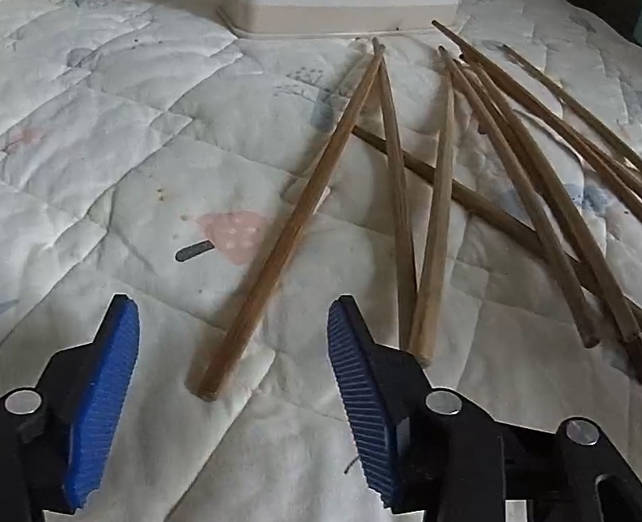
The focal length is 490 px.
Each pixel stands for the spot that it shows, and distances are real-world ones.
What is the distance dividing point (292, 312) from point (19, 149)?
14.2cm

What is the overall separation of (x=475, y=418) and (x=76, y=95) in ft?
0.77

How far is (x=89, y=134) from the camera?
20.0cm

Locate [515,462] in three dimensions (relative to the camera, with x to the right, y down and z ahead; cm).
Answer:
(3.5, 3.6, 7.6)

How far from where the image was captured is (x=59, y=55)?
241 mm

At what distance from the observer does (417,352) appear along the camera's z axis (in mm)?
147

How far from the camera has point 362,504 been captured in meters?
0.12

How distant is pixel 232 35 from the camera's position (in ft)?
0.94

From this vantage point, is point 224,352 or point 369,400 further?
point 224,352

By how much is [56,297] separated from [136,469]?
6.5 cm

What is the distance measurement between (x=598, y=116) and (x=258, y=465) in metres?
0.32

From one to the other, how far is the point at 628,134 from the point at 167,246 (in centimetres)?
32.0

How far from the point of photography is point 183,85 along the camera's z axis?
0.24 metres

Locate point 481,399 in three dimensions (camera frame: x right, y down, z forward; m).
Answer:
(0.054, 0.047, 0.153)

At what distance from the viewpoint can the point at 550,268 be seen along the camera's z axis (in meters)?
0.20

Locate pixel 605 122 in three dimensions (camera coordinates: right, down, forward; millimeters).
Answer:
(211, -89, 302)

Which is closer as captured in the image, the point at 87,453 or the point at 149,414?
the point at 87,453

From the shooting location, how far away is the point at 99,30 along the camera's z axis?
0.27m

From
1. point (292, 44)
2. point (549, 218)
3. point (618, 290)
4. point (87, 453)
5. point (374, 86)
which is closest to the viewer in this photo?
point (87, 453)

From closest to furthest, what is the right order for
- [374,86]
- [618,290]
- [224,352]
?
[224,352], [618,290], [374,86]

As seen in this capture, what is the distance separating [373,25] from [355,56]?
49mm

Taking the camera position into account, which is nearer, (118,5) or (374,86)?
(374,86)

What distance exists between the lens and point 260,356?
0.15 meters
